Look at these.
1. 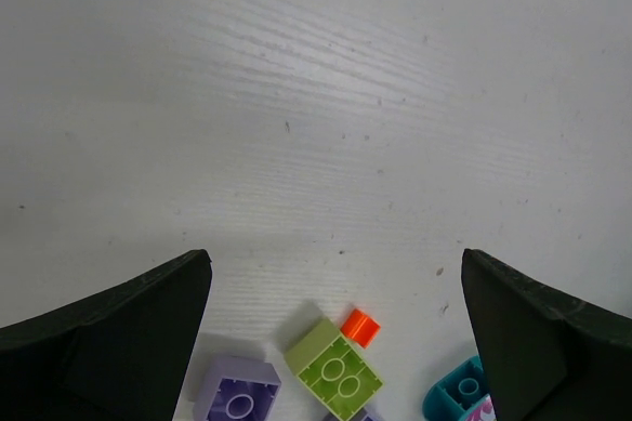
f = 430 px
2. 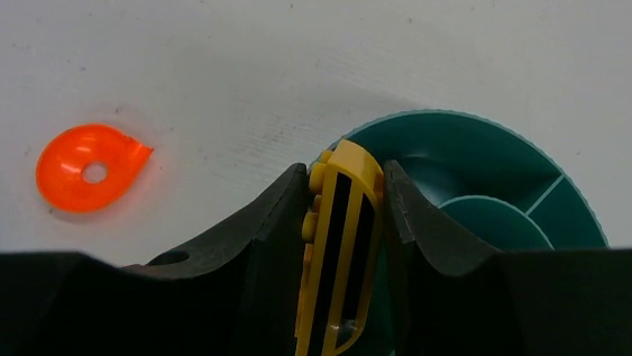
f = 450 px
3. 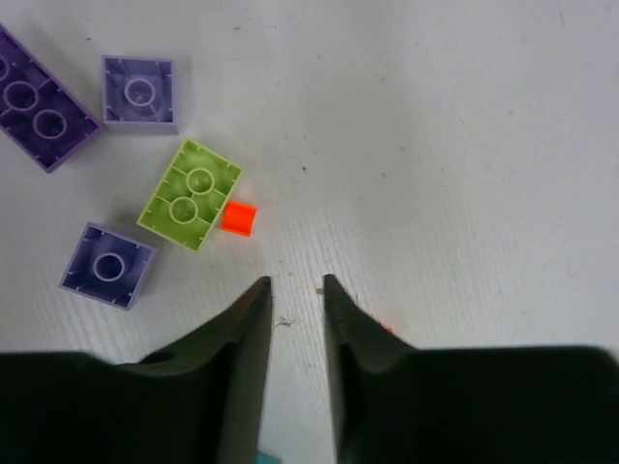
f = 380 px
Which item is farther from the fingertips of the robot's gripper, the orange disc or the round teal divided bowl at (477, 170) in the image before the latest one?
orange disc
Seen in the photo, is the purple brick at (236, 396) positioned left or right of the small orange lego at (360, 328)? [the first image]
left
